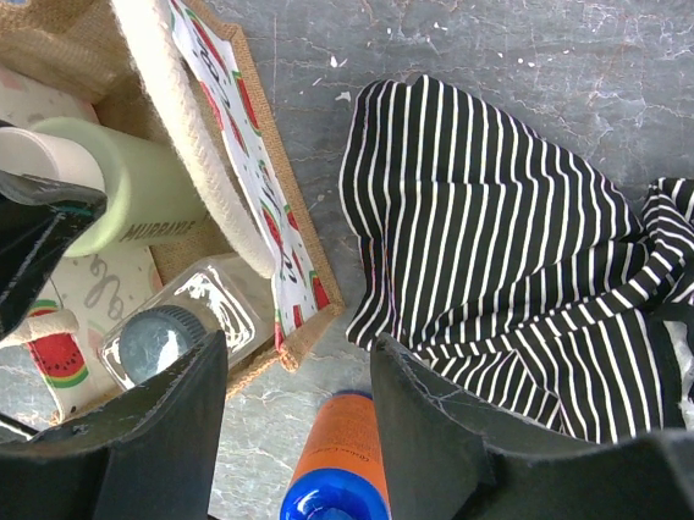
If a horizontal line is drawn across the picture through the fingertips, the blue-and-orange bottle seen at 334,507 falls below it.
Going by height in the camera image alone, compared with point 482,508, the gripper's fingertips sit higher.
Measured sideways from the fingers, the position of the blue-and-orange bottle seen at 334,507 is 1.7 centimetres to the right.
